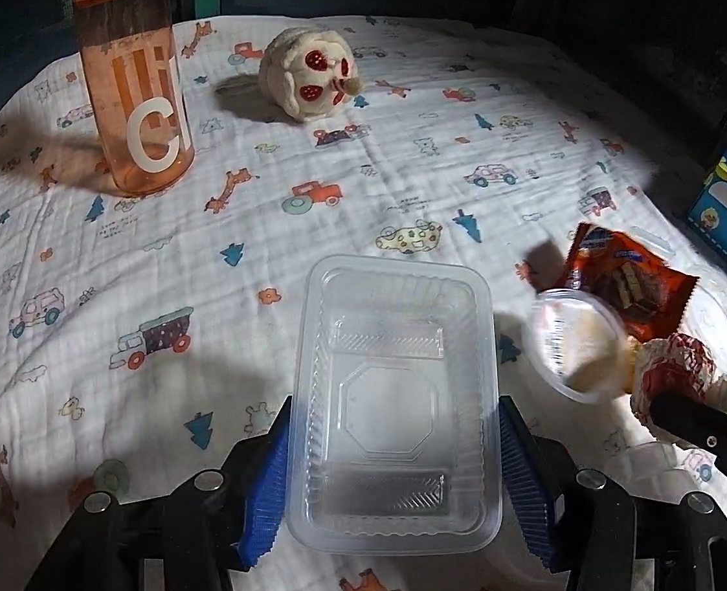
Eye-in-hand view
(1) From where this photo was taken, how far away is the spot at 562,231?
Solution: 290 millimetres
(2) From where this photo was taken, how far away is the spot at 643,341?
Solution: 196 millimetres
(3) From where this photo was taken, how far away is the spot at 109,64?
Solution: 186 millimetres
